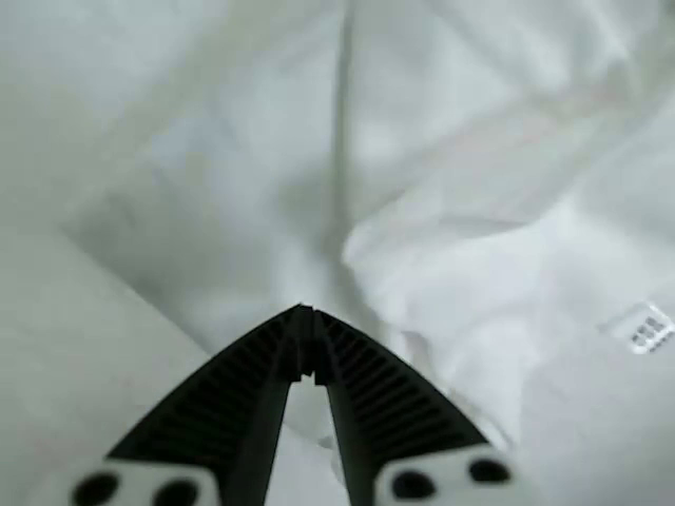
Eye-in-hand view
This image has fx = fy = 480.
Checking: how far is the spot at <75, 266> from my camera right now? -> Approximately 16.0 centimetres.
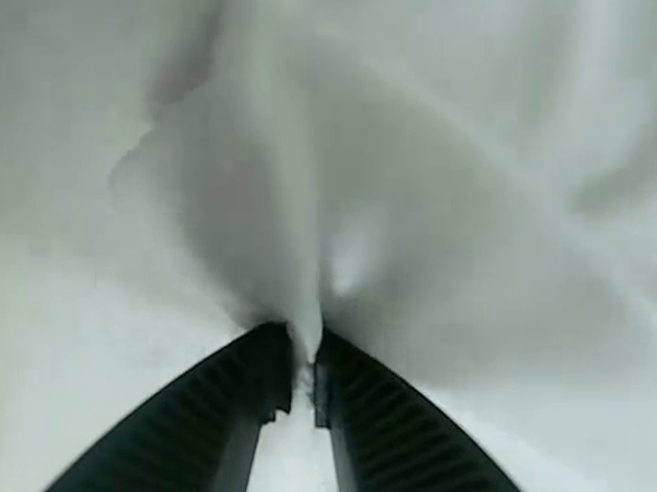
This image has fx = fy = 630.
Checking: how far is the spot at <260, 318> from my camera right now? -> Approximately 14.2 centimetres.
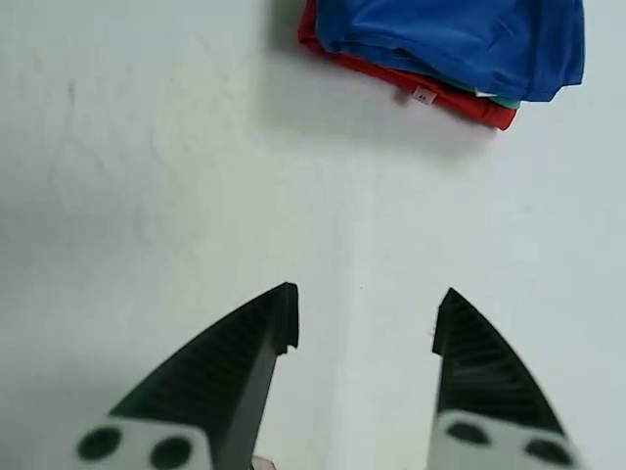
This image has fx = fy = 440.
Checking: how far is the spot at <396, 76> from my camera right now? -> Approximately 30.6 centimetres.
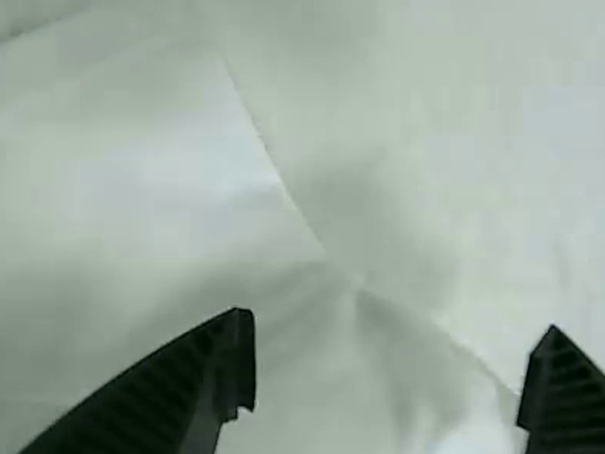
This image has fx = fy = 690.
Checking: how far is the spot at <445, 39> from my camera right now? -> Approximately 18.3 centimetres.
